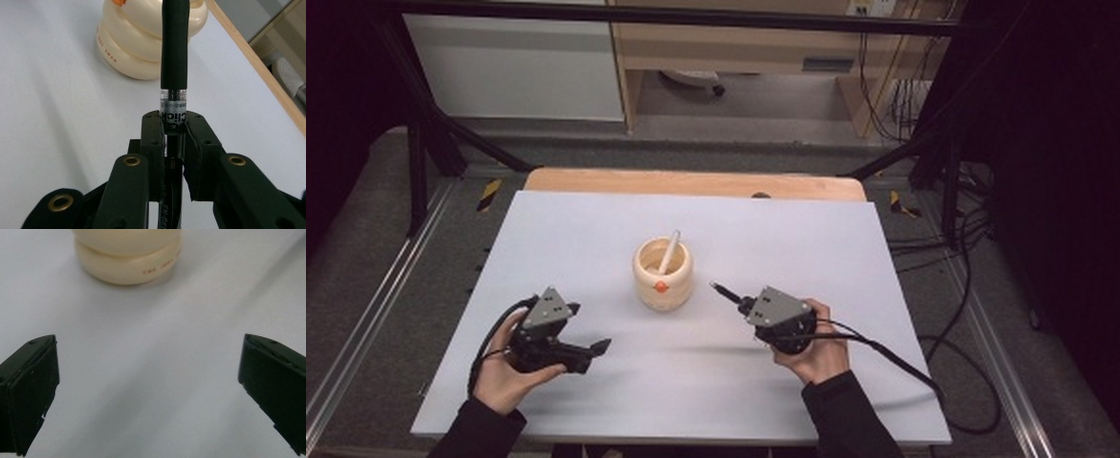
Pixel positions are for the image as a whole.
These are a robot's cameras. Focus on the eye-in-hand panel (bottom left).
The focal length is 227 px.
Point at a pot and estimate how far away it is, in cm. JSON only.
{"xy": [128, 250], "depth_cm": 17.3}
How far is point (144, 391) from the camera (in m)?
0.160
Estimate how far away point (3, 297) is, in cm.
21.0
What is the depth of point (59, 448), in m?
0.142
